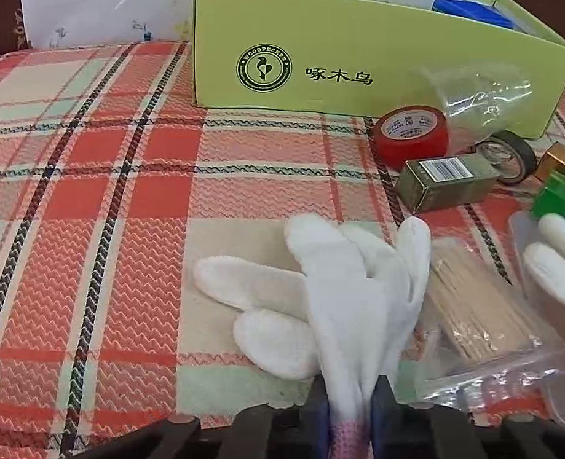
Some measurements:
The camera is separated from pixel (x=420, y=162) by 24.5 cm.
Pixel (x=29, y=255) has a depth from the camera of 20.5 cm.
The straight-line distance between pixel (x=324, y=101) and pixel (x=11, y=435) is 27.1 cm.
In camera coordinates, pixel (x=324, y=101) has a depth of 30.9 cm.
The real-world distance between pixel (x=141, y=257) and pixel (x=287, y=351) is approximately 9.0 cm.
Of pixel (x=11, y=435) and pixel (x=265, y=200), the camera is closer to pixel (x=11, y=435).
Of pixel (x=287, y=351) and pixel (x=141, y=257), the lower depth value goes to pixel (x=287, y=351).
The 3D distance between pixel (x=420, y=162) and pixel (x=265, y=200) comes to 8.8 cm.
